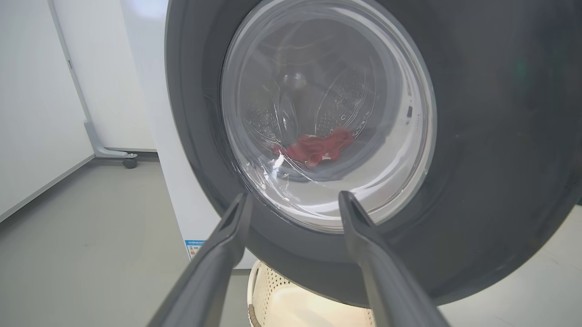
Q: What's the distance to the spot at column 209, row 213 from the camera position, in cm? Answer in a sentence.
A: The spot at column 209, row 213 sits about 46.3 cm away.
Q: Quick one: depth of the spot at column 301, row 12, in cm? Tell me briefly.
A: 33.0 cm from the camera.
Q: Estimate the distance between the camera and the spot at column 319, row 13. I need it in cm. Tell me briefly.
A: About 33.2 cm from the camera.
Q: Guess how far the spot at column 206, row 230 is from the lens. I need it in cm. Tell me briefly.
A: Roughly 48.2 cm.
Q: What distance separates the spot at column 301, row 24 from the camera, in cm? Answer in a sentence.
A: It's about 34.8 cm away.
